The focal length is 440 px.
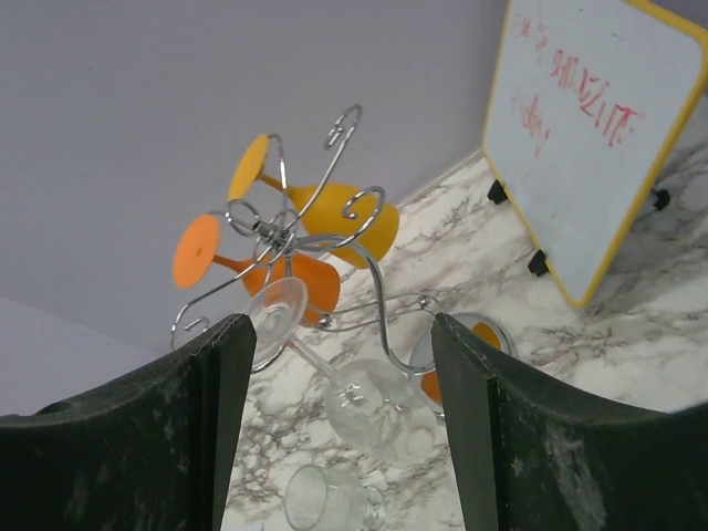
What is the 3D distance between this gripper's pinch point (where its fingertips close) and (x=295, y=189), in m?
0.32

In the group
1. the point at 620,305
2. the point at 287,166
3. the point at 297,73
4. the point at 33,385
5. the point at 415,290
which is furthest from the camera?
the point at 33,385

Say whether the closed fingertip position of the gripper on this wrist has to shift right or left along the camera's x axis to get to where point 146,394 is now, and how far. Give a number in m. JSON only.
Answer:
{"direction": "left", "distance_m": 0.034}

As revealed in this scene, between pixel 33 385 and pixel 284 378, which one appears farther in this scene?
pixel 33 385

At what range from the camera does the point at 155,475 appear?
78 millimetres

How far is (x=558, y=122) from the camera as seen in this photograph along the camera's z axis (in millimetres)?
471

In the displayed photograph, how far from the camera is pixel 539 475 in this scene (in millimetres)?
62

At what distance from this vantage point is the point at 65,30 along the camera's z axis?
52.8 cm

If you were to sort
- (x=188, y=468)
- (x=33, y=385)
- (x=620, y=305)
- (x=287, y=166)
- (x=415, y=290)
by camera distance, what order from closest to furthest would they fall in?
(x=188, y=468)
(x=620, y=305)
(x=415, y=290)
(x=287, y=166)
(x=33, y=385)

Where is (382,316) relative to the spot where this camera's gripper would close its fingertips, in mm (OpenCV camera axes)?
(32, 31, 304)

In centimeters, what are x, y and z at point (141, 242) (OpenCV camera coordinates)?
(-40.7, -4.9, 81.2)

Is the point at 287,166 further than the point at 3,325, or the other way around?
the point at 3,325

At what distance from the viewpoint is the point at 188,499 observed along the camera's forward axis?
0.09 metres

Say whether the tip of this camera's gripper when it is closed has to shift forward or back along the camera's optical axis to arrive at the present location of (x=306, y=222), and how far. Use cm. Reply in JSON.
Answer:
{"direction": "forward", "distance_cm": 31.4}

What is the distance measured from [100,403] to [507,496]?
73 mm

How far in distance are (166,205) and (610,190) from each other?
0.67m

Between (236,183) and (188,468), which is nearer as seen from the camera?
(188,468)

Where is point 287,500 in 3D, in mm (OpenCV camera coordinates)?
(-80, 264, 490)

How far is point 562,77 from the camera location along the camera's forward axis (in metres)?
0.45

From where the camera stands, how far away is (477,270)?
0.62m

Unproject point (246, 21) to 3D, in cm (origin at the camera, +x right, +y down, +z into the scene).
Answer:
(-14.5, -32.2, 55.9)

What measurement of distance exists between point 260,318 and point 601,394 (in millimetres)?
364

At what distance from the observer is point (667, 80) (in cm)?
31.6

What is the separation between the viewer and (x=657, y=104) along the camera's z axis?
1.075 feet

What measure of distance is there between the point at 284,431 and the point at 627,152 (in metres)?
0.62

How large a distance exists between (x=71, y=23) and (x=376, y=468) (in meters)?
0.68

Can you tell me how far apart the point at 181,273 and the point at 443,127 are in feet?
1.62
